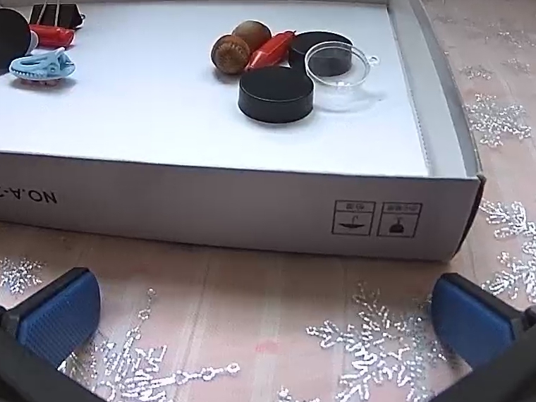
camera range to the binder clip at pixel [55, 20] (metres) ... 0.297
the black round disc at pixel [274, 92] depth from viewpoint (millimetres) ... 224
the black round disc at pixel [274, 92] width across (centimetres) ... 3.1
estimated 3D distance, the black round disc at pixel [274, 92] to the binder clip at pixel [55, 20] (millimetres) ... 162
